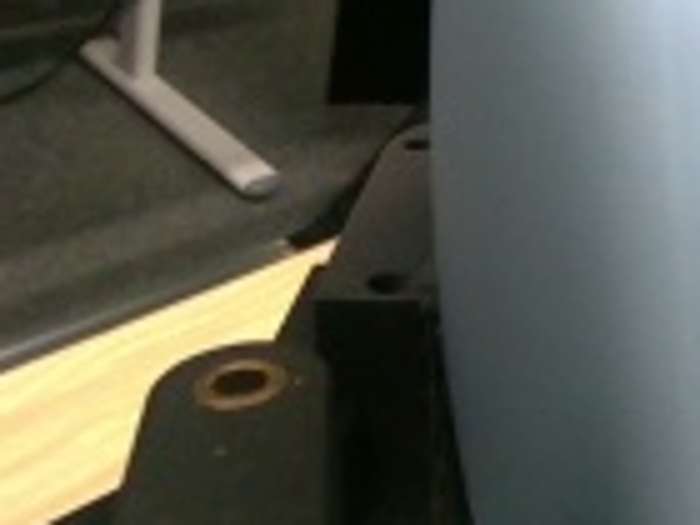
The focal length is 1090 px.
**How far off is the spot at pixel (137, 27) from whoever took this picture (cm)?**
Maybe 183.4 cm.

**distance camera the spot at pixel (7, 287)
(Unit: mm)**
Close to 1535 mm.

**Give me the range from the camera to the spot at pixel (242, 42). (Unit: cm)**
Looks like 212.2 cm.

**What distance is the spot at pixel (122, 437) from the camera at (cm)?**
It's about 49.2 cm away.

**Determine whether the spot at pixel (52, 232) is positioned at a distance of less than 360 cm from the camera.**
yep

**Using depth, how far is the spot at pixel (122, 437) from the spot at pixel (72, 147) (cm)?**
Close to 135.7 cm.

